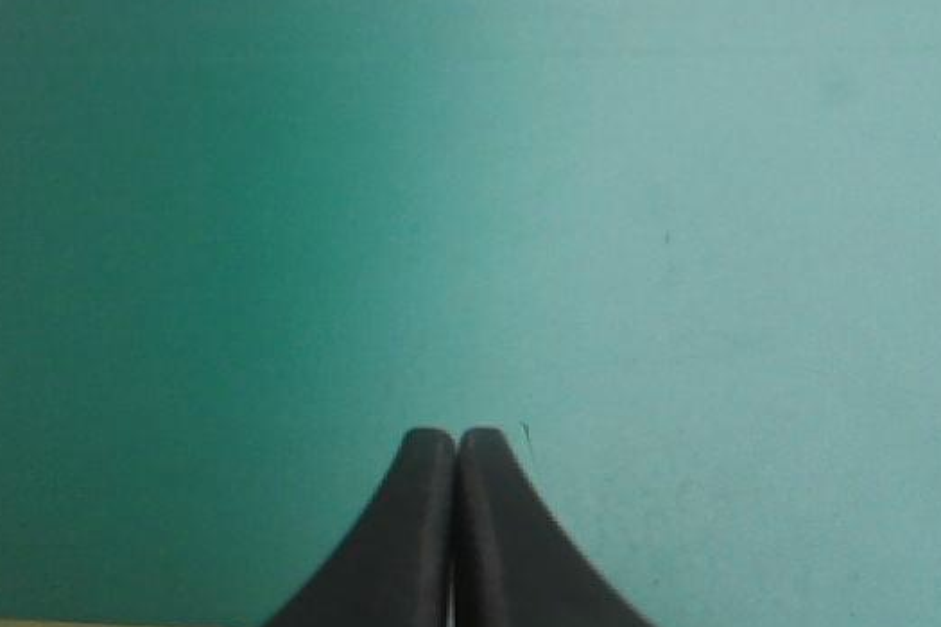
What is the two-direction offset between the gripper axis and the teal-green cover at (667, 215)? 8.3 cm to the right / 3.0 cm down
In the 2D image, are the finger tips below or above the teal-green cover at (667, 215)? below
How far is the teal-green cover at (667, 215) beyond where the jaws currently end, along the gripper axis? 21.8 cm
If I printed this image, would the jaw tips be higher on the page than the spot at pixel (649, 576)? yes
